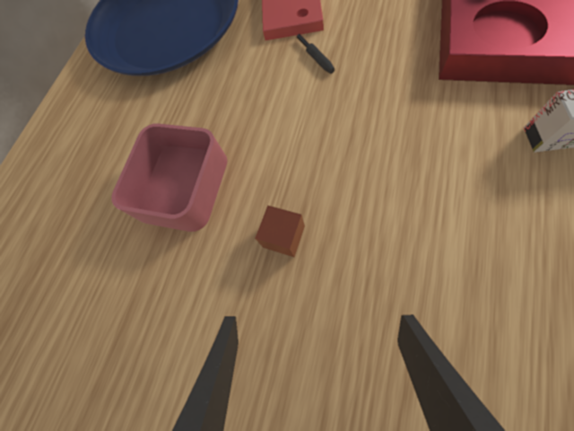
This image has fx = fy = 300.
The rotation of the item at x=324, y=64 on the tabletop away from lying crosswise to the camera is 58°.
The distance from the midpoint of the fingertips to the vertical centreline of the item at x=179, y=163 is 13.8 cm.
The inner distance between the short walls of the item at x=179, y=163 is 6.0 cm.
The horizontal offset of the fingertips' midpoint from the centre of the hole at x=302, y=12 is 24.7 cm.
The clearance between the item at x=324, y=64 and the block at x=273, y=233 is 12.3 cm.
